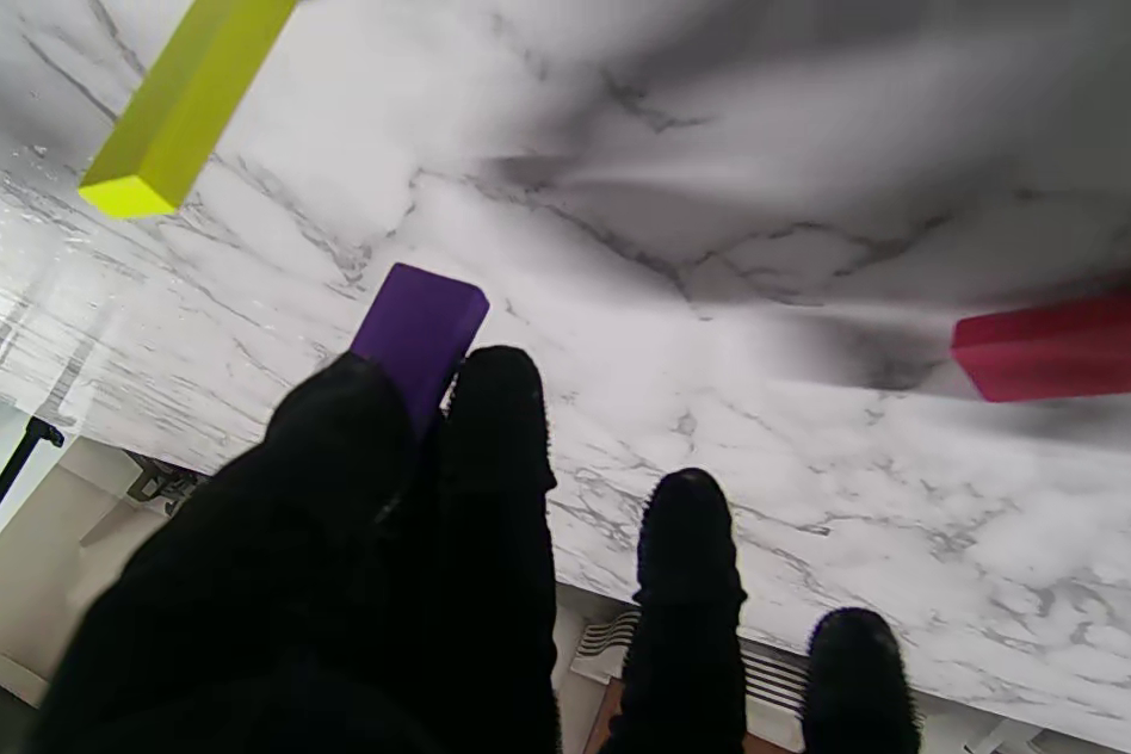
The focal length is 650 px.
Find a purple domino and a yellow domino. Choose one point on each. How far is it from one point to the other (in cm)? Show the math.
Purple domino: pixel (416, 333), depth ≈ 11.3 cm
Yellow domino: pixel (167, 130), depth ≈ 8.9 cm
Difference in the image plane ≈ 4.0 cm
Depth difference = 11.3 - 8.9 = 2.4 cm
Distance = √(difference in the image plane² + depth difference²) = √(4.0² + 2.4²) = 4.7 cm
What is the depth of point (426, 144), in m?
0.124
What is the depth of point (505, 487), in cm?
10.7
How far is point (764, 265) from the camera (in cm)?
12.1
